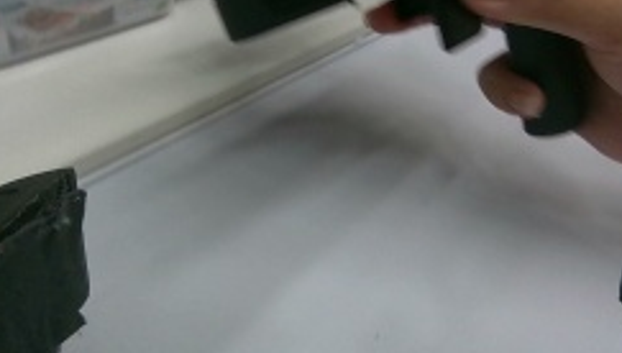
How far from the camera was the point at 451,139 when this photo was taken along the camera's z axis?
0.291m

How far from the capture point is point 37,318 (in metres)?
0.074

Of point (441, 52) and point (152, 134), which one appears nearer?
point (152, 134)

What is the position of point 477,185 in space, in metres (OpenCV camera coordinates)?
(0.079, 0.004, 0.265)

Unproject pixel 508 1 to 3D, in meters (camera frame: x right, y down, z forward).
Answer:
(0.058, -0.052, 0.165)

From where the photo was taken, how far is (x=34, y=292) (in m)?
0.073

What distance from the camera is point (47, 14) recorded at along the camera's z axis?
0.229 meters

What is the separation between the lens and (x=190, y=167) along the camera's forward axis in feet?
0.763

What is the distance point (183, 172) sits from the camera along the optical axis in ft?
0.751

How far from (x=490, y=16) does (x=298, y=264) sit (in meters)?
0.107

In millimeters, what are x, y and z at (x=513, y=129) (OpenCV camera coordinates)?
(113, -26, 312)

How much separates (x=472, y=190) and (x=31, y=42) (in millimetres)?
206

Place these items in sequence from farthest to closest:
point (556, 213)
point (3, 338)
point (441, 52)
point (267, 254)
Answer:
point (441, 52), point (556, 213), point (267, 254), point (3, 338)

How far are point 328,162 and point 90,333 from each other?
128mm

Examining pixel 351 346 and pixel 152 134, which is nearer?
pixel 351 346

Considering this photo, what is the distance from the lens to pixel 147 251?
19.5 cm

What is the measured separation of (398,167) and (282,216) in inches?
2.71

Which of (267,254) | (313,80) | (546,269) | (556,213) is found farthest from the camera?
(313,80)

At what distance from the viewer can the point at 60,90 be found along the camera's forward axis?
231mm

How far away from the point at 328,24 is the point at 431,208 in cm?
14.3

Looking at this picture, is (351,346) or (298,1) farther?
(351,346)

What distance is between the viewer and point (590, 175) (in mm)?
292

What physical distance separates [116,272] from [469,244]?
0.459ft
